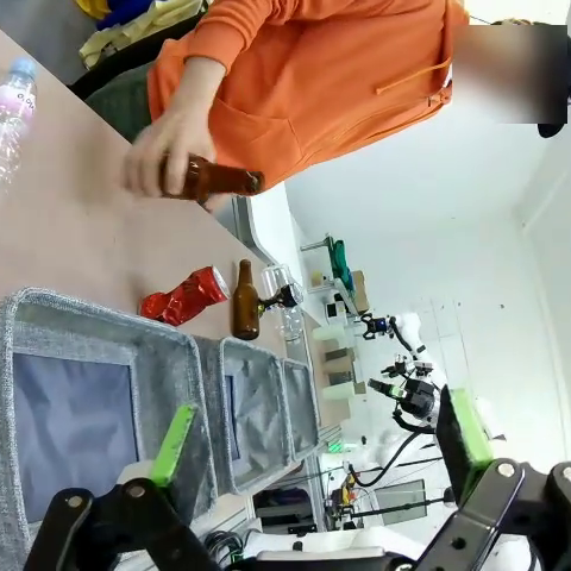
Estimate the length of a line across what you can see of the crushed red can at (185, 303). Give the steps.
Real size ≈ 4.5 cm
Edge pixels: (177, 287), (192, 317)
Size in the image = √((192 - 177)² + (317 - 287)²) = 34 px
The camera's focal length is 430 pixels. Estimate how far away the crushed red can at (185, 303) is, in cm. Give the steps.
Distance = focal length × real size / size in the image = 430 × 4.5 / 34 = 56.9 cm
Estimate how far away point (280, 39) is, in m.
0.66
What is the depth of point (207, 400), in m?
0.56
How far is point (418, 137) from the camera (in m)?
2.50
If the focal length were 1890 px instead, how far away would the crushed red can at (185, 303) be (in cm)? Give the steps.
Distance = focal length × real size / size in the image = 1890 × 4.5 / 34 = 250.1 cm
